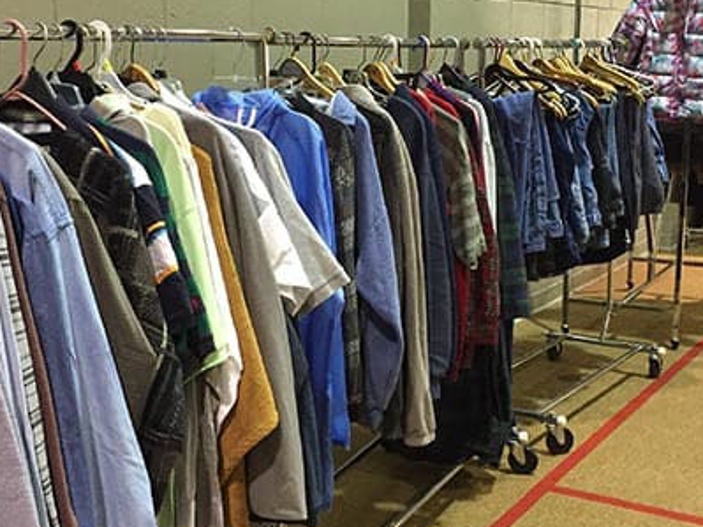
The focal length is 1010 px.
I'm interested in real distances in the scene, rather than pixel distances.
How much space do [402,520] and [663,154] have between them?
2070 mm

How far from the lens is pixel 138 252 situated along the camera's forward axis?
5.19 ft

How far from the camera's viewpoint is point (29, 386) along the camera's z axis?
1393 mm

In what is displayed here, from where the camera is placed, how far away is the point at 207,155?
1830 millimetres

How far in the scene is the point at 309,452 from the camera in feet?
6.48

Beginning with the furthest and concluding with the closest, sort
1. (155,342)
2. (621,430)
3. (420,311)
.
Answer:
(621,430), (420,311), (155,342)

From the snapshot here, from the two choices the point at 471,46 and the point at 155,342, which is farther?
the point at 471,46

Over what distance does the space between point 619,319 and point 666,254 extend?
1788 mm

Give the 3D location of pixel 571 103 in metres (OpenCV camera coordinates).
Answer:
(0.72, -0.52, 3.31)

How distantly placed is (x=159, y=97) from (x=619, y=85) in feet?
7.36

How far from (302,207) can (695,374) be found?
9.48 ft

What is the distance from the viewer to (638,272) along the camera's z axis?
638 cm

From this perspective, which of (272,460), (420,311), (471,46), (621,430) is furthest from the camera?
(621,430)

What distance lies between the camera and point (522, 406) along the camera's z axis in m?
3.98

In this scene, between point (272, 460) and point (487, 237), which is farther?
point (487, 237)

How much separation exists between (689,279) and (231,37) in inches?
182

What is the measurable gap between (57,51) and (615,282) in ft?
13.9

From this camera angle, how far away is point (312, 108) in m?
2.19

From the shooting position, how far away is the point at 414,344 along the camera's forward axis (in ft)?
7.65

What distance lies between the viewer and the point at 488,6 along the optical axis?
4.53 meters

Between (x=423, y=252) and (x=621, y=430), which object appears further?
(x=621, y=430)

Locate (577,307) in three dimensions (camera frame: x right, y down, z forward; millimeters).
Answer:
(1234, 241, 5504)

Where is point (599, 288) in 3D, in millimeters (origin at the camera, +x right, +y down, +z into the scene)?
(1479, 147, 5990)
